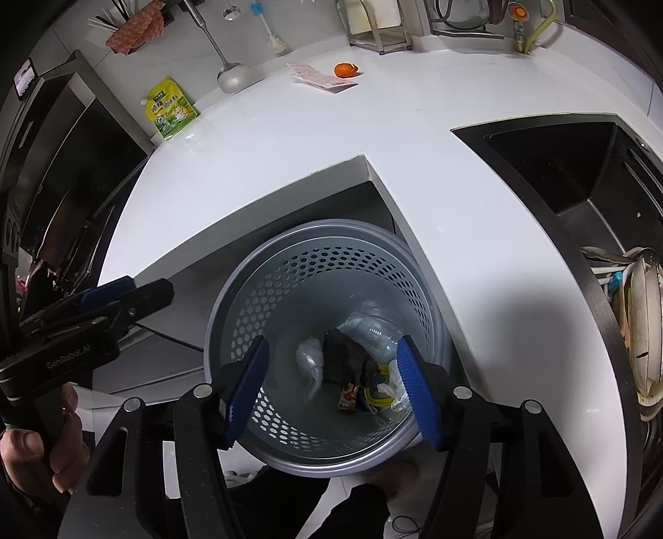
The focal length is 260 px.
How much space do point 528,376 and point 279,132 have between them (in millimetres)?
363

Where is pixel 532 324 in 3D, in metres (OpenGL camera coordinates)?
(0.118, -0.024, -0.115)

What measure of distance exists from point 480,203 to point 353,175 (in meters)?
0.128

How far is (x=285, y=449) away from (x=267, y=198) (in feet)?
0.816

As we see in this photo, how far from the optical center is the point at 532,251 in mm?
131

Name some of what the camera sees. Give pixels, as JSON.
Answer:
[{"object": "bottle brush", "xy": [272, 35]}, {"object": "black sink", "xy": [580, 182]}, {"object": "dark appliance", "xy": [62, 174]}]

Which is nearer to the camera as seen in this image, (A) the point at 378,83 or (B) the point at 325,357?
(A) the point at 378,83

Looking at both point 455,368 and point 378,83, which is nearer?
point 455,368

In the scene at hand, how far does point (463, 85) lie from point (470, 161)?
0.194 meters

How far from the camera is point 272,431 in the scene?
24.3 centimetres

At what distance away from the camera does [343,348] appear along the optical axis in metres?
0.421

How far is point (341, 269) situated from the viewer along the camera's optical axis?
0.344 metres

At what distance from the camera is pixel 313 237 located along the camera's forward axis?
292 mm

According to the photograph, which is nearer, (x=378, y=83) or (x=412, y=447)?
(x=378, y=83)

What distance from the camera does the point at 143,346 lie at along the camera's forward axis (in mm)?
470

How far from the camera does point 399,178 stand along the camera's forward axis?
19.1 cm

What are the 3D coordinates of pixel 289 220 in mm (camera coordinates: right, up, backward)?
(-50, 71, -282)

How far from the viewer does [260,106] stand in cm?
37.9
